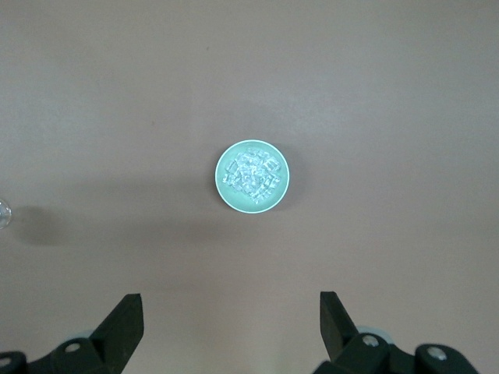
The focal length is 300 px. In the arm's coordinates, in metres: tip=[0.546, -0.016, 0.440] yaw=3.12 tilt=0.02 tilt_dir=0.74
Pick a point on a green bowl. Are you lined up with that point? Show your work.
Green bowl: pixel (238, 200)
Going straight down, the gripper lands at: (247, 190)
Offset right in the image: about -0.018 m
Offset up in the image: about -0.018 m
Image right, in the arm's axes = (cos(yaw), sin(yaw)) = (cos(3.12), sin(3.12)) = (-1.000, 0.022)
Image up, in the arm's axes = (-sin(yaw), cos(yaw)) = (-0.022, -1.000)
Move = offset right * image right + offset up * image up = -0.018 * (-1.000, 0.022) + (-0.018) * (-0.022, -1.000) = (0.018, 0.018) m
Goal = tip + move = (0.546, -0.016) + (0.018, 0.018) = (0.564, 0.002) m
Distance to move = sqrt(0.018^2 + 0.018^2) = 0.025 m
Lined up (within 0.02 m)? 0.025 >= 0.02, so no
